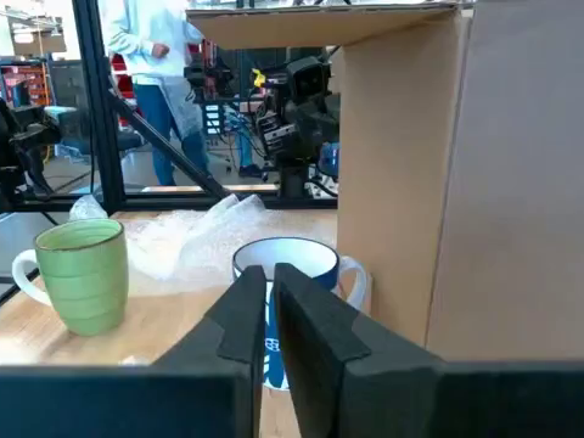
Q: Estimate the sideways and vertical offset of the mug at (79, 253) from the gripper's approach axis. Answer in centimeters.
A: Left: 15.8cm, down: 10.4cm
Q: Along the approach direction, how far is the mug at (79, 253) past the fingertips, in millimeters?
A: 241mm
